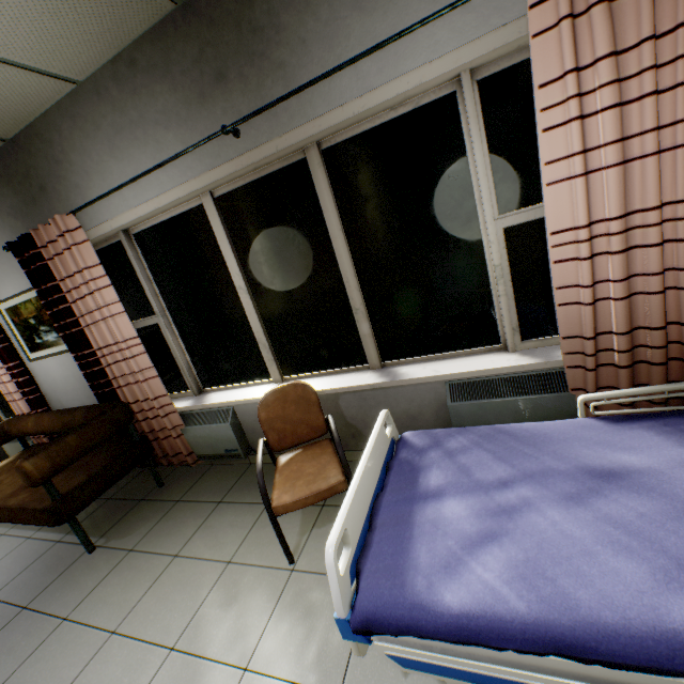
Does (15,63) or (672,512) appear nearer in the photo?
(672,512)

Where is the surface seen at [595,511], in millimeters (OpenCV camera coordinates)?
(875, 584, 1179)

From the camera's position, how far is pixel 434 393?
2.44 meters

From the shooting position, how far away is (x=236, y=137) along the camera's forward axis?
7.23ft

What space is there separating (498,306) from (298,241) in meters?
1.47

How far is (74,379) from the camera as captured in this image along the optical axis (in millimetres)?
3809

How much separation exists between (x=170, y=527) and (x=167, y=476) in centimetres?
92

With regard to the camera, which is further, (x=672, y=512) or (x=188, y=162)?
(x=188, y=162)

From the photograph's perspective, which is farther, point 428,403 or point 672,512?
point 428,403

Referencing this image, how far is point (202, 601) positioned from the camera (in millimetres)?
2057

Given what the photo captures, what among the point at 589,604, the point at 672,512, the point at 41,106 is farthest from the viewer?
the point at 41,106

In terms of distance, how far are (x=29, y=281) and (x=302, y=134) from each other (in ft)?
10.7

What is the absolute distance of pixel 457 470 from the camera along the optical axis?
1.57 meters

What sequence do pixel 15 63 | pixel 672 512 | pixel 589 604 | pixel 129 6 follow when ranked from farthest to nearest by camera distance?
pixel 15 63 → pixel 129 6 → pixel 672 512 → pixel 589 604

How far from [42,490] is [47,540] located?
2.20 ft

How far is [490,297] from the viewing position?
225 centimetres

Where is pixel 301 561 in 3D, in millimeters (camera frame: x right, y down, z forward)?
(-247, 1355, 2109)

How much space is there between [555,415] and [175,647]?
2514 mm

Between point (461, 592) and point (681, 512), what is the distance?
29.2 inches

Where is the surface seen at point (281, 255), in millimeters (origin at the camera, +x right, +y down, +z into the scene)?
(-463, -660, 2623)

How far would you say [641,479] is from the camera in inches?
48.5

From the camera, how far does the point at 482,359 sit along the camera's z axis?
2281 mm

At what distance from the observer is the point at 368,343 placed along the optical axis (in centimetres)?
261
